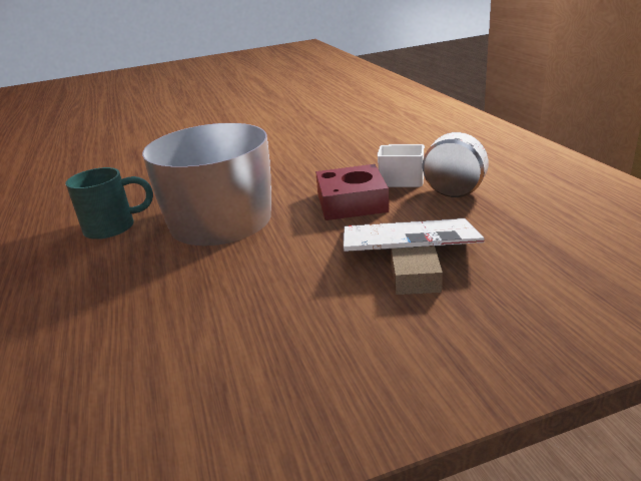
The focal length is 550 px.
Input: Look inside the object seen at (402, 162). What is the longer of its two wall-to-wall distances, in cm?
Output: 6.1 cm
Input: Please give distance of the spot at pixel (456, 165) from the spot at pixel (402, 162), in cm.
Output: 8.6 cm
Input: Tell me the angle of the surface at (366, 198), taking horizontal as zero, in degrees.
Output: 90 deg
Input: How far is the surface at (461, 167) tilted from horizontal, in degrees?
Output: 90 deg
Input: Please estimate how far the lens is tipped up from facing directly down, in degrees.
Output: 60 deg
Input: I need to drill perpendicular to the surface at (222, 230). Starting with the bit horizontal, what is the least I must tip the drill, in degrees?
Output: 8 deg
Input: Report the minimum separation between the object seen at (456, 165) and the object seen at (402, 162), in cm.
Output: 0.8 cm
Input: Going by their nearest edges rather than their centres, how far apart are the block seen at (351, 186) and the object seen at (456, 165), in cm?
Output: 5.8 cm
